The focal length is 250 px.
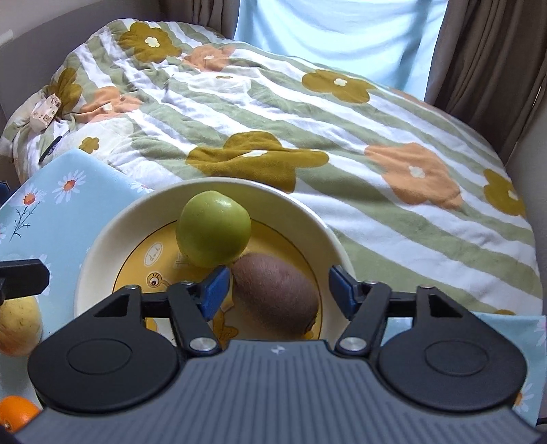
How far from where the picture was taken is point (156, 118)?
2.235 feet

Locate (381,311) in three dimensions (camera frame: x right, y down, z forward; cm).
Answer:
(3.4, 3.3, 7.2)

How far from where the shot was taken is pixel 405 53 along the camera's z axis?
3.359ft

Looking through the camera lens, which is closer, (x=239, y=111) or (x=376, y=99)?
(x=239, y=111)

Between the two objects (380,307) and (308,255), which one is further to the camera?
(308,255)

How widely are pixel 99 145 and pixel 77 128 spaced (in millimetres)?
226

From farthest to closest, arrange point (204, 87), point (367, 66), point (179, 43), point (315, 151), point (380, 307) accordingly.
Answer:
point (367, 66) → point (179, 43) → point (204, 87) → point (315, 151) → point (380, 307)

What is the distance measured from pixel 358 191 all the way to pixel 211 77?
70.0cm

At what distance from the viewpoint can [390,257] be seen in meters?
0.434

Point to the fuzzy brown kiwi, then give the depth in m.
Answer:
(275, 299), 0.151 m

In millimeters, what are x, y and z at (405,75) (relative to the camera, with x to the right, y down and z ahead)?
(699, -726, 1109)

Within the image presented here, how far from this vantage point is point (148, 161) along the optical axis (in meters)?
0.542

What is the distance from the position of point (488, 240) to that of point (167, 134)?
0.870 meters

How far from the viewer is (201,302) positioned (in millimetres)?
95

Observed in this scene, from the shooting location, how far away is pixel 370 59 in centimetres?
112.5

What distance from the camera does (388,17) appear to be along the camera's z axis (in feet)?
3.024

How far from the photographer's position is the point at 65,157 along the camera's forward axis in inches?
10.58

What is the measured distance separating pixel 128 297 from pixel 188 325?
1.25 inches
